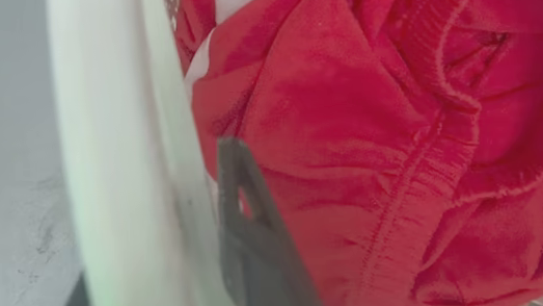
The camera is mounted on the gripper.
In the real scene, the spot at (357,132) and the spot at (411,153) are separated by 0.8 inches, point to point.
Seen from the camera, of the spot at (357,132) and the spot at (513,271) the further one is the spot at (513,271).
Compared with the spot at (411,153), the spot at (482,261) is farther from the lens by 1.3 inches.
